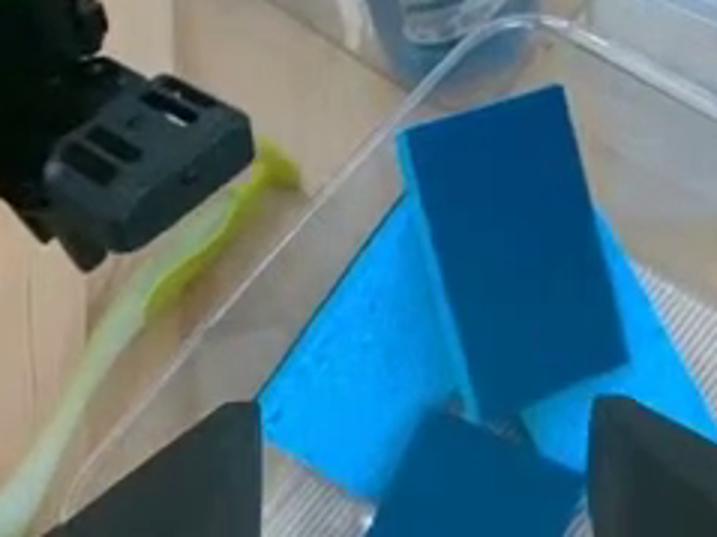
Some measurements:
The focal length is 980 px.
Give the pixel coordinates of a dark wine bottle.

I can't answer that: there isn't a dark wine bottle in the photo.

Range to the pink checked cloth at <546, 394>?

I don't see a pink checked cloth.

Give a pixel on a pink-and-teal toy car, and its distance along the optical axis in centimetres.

I can't see the pink-and-teal toy car here.

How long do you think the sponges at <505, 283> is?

10.4cm

